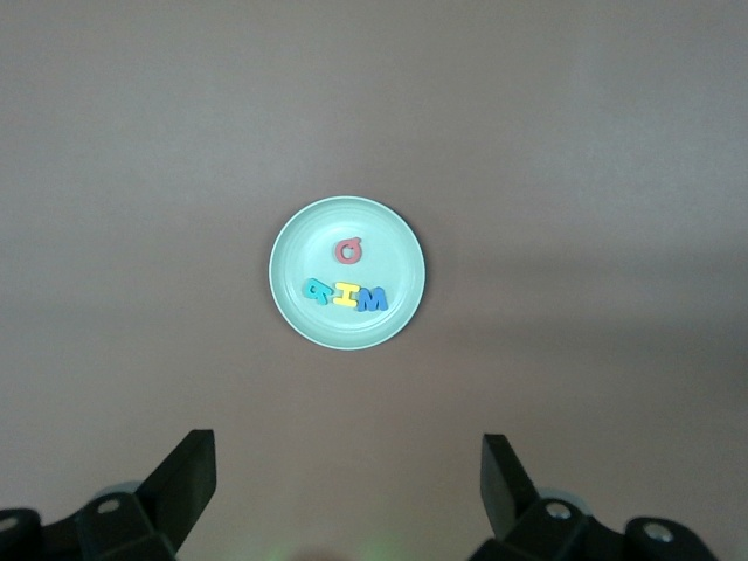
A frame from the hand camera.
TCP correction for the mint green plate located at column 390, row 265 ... 27mm right, 50mm up
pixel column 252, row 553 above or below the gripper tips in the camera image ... below
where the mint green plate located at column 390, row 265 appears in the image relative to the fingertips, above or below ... above
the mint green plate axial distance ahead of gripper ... 438mm
